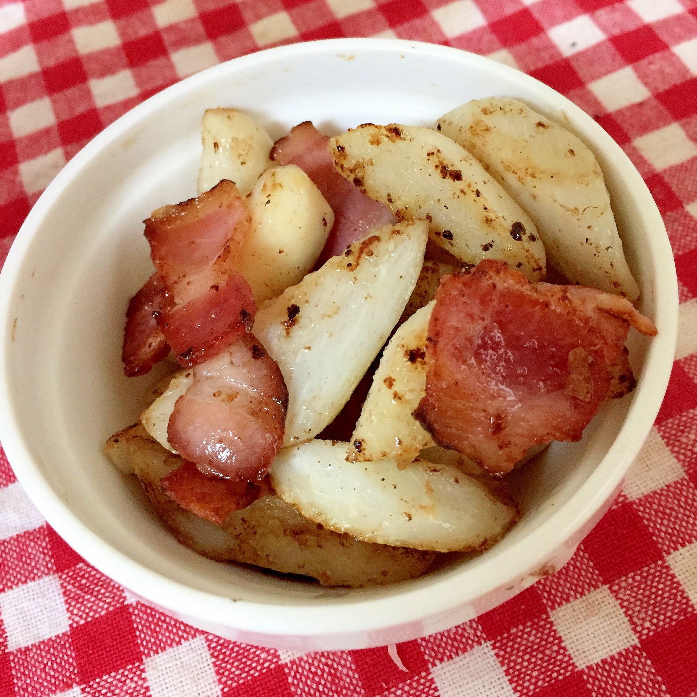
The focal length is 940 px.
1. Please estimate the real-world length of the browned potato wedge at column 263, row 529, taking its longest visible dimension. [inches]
Approximately 2.2 in
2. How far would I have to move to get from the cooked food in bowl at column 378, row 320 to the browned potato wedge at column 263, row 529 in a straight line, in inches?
Approximately 1.6 in
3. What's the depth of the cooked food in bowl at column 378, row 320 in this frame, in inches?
Approximately 6.2 in
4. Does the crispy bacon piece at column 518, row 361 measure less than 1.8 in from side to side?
Yes
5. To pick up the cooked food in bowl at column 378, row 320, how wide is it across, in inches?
Approximately 3.4 in
